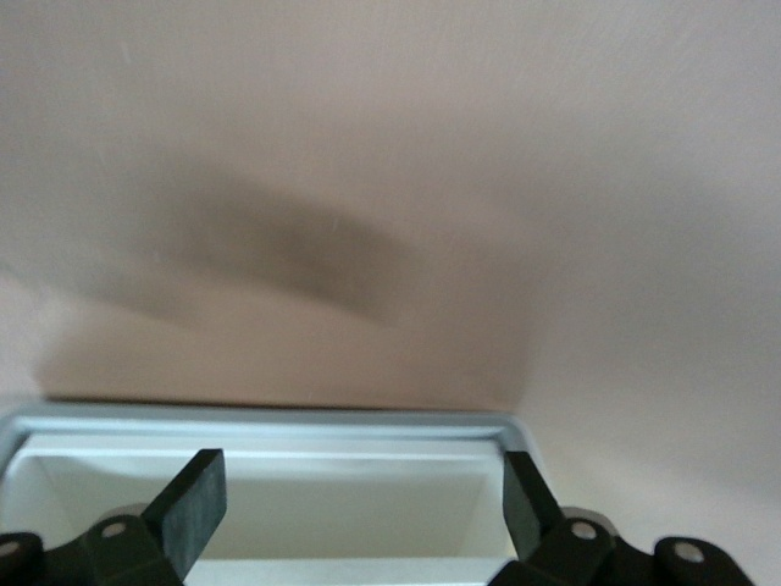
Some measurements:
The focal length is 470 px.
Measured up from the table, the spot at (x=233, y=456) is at 3 cm.
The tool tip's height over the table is 9 cm.
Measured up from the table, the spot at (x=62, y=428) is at 2 cm.
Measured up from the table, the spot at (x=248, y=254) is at 0 cm.
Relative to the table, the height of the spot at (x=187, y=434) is 2 cm.
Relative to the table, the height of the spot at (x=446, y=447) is 2 cm.
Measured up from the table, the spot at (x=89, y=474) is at 3 cm.
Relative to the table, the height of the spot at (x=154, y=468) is 3 cm.
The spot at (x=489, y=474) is 3 cm above the table.
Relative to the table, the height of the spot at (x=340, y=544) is 2 cm.
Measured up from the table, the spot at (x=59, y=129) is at 0 cm.
